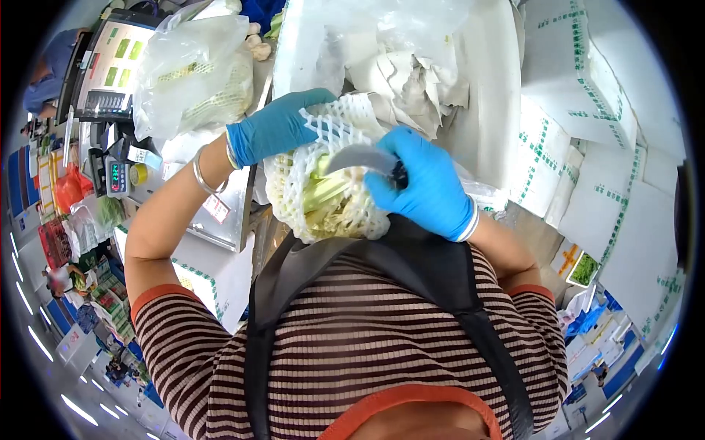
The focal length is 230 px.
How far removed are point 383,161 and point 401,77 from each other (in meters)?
0.333

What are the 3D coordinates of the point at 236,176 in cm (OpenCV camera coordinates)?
(-35.6, -13.2, 65.5)

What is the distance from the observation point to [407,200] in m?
0.210

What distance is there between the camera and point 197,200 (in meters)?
0.219

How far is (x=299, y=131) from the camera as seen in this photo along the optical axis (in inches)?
8.58

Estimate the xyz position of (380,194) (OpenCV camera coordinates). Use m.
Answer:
(0.032, -0.023, 0.220)

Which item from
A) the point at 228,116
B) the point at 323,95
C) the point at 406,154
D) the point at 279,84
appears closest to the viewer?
the point at 406,154

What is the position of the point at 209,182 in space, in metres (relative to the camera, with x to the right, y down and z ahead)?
(-0.152, -0.039, 0.212)

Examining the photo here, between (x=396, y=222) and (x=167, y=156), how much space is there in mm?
836

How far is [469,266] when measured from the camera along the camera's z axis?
0.201 m

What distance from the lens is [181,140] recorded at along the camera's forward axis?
23.30 inches

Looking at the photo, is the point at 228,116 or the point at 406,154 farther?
the point at 228,116

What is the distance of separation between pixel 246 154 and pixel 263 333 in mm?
172

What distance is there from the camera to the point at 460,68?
1.481 feet

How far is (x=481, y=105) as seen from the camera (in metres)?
0.366

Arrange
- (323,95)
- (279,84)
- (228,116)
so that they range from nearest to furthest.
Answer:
(323,95) < (279,84) < (228,116)

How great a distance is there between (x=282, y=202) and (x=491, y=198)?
1.162 feet

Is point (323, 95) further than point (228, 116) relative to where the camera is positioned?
No

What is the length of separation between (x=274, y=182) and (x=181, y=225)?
0.132 m

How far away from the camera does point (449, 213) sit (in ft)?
0.688

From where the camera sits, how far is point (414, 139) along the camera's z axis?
0.197 metres

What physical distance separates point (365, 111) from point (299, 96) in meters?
0.090
